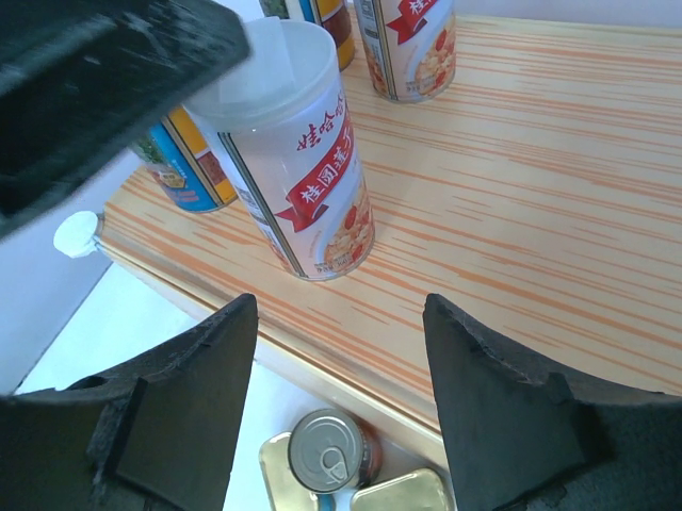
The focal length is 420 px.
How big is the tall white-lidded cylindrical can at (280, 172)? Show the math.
Physical size ≈ 13.3 cm
Edges: (248, 22), (304, 279)
Size in pixels = sqrt((304 - 248)^2 + (279 - 22)^2) = 263 px
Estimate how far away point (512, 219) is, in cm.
23.7
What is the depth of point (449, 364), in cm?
11.5
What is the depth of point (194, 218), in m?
0.29
